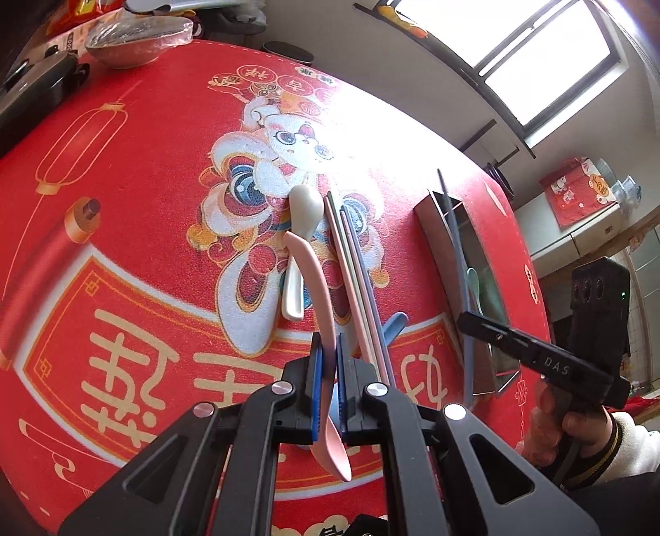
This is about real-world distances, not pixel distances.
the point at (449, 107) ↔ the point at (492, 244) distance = 1.126 m
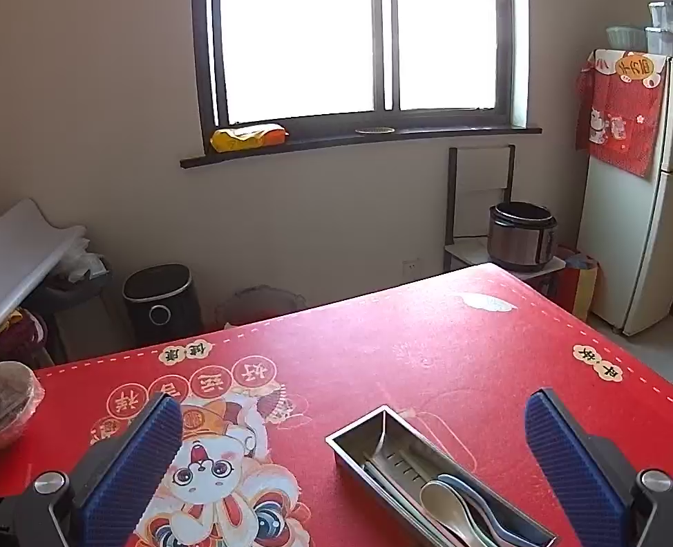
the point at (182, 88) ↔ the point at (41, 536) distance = 1.382 m
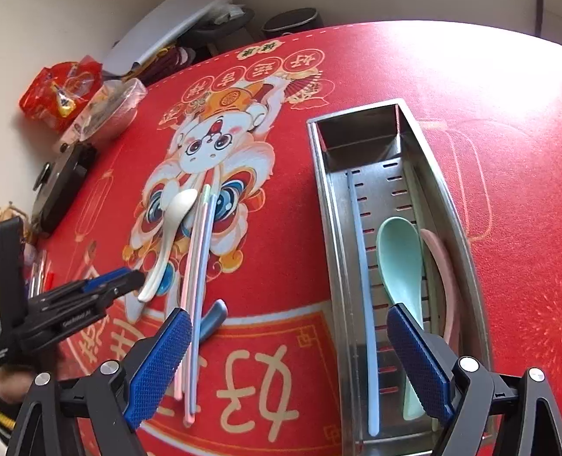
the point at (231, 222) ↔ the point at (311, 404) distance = 0.189 m
